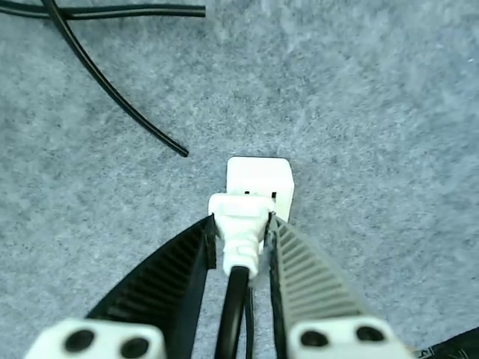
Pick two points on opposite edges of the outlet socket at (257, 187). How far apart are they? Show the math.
True size ~ 3.0 cm
Opposite edges: (226, 185), (293, 190)
Size in pixels = sqrt((293 - 226)**2 + (190 - 185)**2) = 67 px
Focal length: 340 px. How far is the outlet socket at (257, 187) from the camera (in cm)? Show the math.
Depth = focal length * true size / size in pixels = 340 * 3.0 / 67 = 15.2 cm
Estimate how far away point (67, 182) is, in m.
0.171
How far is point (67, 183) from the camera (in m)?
0.172
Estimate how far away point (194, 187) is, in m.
0.174
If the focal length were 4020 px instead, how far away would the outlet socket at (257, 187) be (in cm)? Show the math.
Depth = focal length * true size / size in pixels = 4020 * 3.0 / 67 = 180.0 cm
